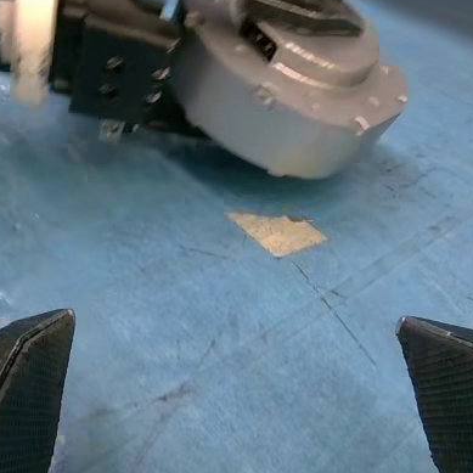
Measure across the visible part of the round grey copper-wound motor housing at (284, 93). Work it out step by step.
True size: about 4.9 cm
Edges: (269, 172), (298, 28)
Apparent size = sqrt((298 - 269)^2 + (172 - 28)^2) = 147 px
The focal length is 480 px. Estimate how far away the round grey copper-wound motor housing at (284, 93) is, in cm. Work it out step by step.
Depth = focal length * true size / apparent size = 480 * 4.9 / 147 = 16.0 cm
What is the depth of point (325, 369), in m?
0.138
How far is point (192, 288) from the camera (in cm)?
15.3
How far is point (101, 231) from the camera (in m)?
0.166
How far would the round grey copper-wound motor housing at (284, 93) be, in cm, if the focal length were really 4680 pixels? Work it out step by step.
Depth = focal length * true size / apparent size = 4680 * 4.9 / 147 = 156.0 cm
